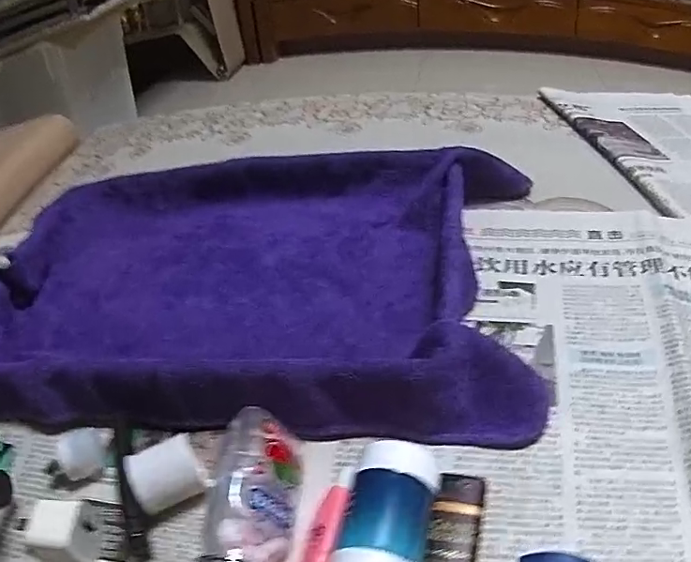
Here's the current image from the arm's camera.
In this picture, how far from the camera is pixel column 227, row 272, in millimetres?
369
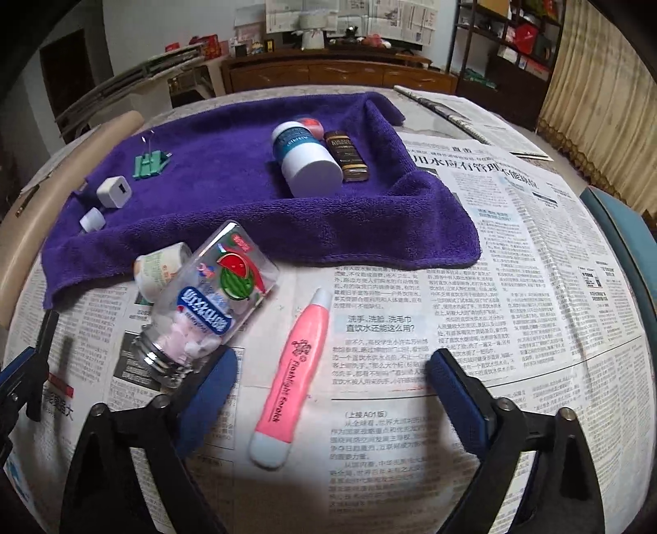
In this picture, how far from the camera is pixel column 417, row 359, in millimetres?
114
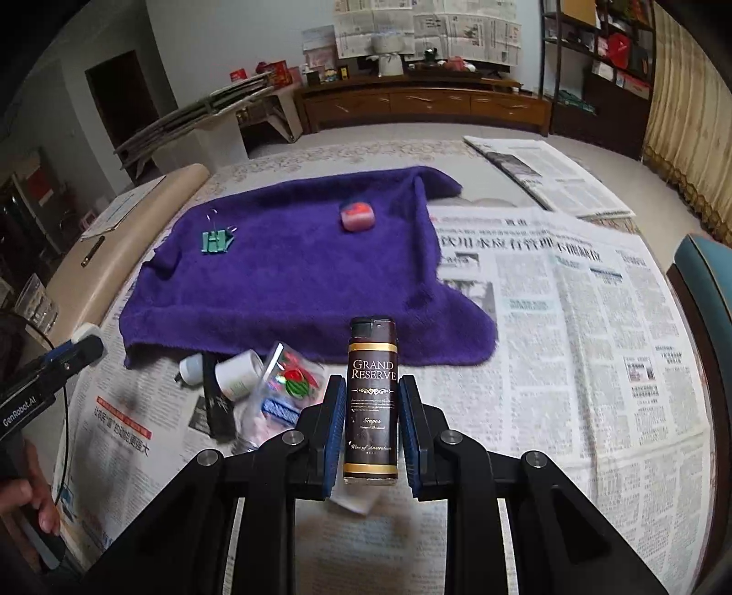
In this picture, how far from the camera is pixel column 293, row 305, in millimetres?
232
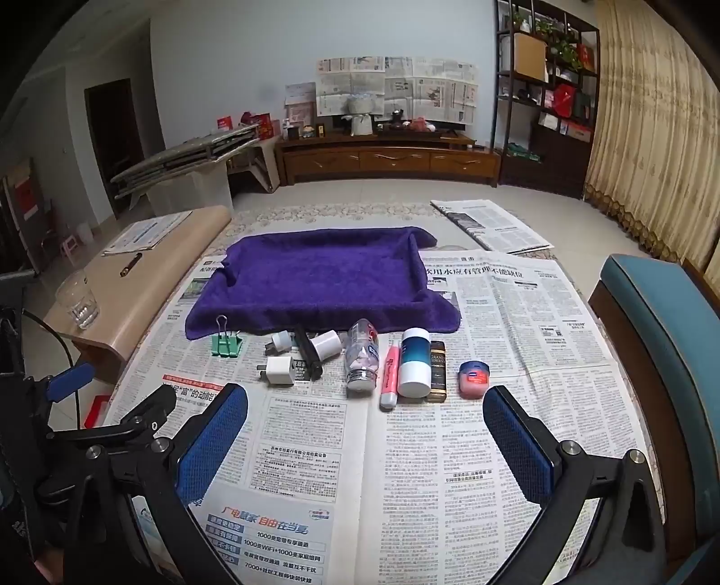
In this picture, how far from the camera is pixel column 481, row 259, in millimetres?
457
